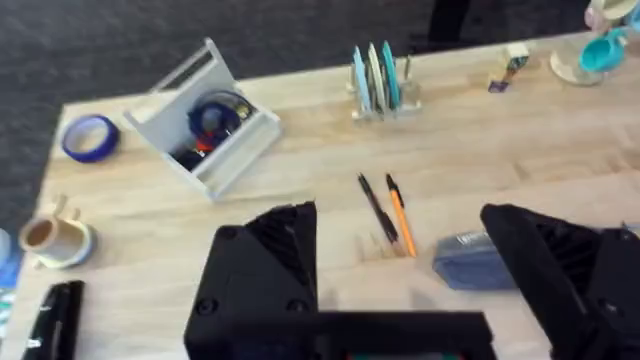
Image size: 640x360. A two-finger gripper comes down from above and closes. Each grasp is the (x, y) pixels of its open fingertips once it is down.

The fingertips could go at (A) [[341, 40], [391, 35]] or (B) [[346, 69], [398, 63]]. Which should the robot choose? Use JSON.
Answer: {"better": "B", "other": "misses"}

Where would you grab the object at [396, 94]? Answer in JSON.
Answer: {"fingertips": [[348, 75], [397, 64]]}

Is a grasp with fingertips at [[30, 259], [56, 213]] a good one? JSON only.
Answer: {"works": true}

